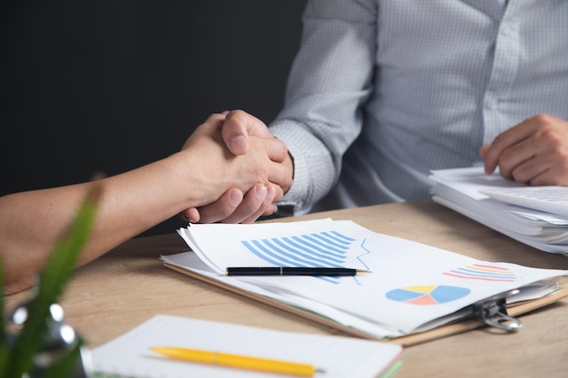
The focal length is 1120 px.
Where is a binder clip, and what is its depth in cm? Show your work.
Pixel: (497, 312)
Edges: (477, 302), (522, 325)
Size in the image = √((522 − 477)² + (325 − 302)²) = 51 px
Real size ≈ 4.6 cm
Depth = focal length × real size ÷ size in the image = 1120 × 4.6 ÷ 51 = 101.0 cm
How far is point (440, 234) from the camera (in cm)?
127.3
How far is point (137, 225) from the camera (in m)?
1.18
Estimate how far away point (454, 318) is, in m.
1.01
